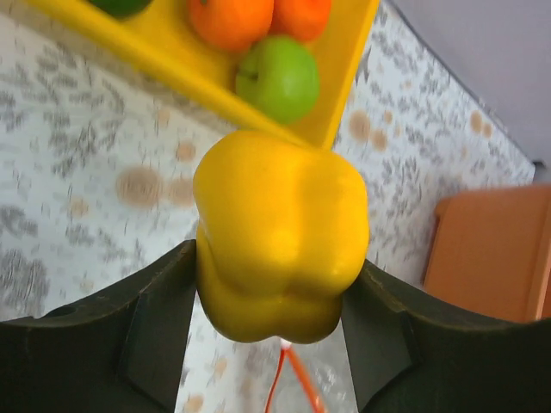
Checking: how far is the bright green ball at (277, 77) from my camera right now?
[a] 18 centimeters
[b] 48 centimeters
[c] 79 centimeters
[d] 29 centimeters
[d] 29 centimeters
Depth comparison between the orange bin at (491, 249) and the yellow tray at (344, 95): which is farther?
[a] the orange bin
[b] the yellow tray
[a] the orange bin
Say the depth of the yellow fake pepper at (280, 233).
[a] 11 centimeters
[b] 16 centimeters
[a] 11 centimeters
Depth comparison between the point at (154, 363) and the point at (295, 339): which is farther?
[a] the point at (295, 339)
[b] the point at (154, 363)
[a] the point at (295, 339)
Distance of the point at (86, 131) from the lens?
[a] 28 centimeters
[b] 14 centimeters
[a] 28 centimeters
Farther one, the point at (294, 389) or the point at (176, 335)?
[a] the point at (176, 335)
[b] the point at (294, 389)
[b] the point at (294, 389)
